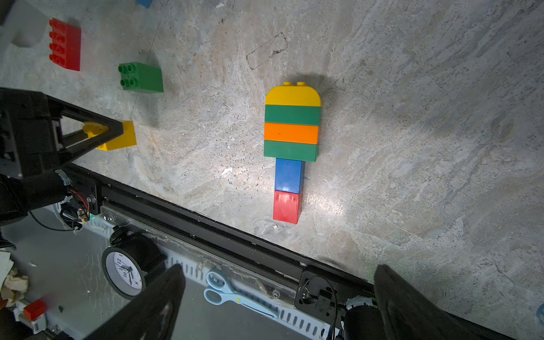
Q: At what distance from the camera does the spot at (277,109) appear, in centimetres? Round it. Just the number.
A: 22
Q: Which is the more distant of the spot at (208,293) and the spot at (219,79)?
A: spot at (208,293)
Q: How much farther off is the spot at (261,244) than the spot at (355,191), in centimetres? Round it. Just the number.
A: 5
Q: Compare the spot at (246,174) with the spot at (395,26): which one is closer to the camera?
A: spot at (395,26)
